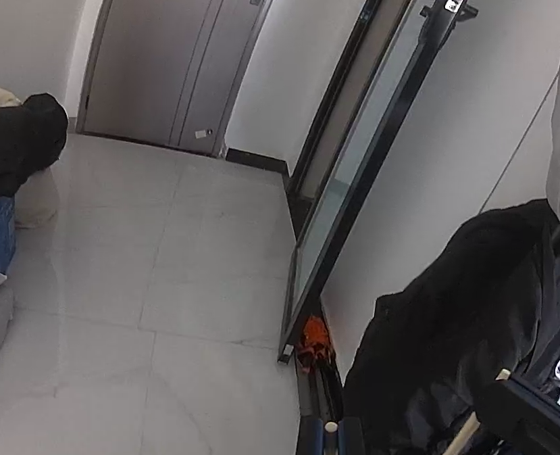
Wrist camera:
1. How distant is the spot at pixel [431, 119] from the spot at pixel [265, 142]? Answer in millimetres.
1549
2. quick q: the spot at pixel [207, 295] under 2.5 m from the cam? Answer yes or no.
Yes.
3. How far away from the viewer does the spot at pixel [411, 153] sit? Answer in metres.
0.956
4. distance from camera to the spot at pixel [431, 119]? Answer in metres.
0.900
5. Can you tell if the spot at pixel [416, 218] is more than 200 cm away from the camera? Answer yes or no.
No.
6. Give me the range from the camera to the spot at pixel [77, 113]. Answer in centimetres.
213.1
